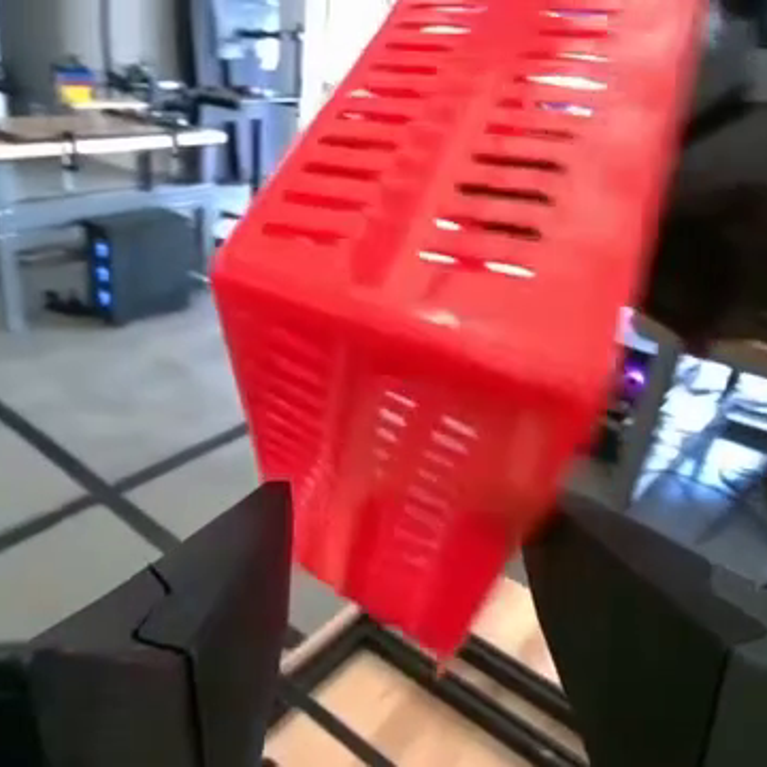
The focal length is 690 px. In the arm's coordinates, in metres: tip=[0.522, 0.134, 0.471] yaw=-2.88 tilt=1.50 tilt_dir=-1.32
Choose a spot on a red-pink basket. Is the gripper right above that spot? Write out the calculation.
Red-pink basket: pixel (463, 320)
Where the gripper would land: (404, 510)
Offset right in the image ≈ 0.000 m
Offset up in the image ≈ -0.016 m, after correcting for the viewing angle (in raw pixels, the point is above the landing spot)
Image right, in the arm's axes = (cos(yaw), sin(yaw)) = (cos(-2.88), sin(-2.88)) = (-0.966, -0.259)
Image up, in the arm's axes = (-sin(yaw), cos(yaw)) = (0.259, -0.966)
Move = offset right × image right + offset up × image up = 0.000 × (-0.966, -0.259) + (-0.016) × (0.259, -0.966) = (-0.004, 0.015) m
New position = tip + move = (0.522, 0.134) + (-0.004, 0.015) = (0.518, 0.149) m
Distance to move = √((-0.004)² + 0.015²) = 0.016 m
Lined up (within 0.02 m)? 0.016 < 0.02, so yes
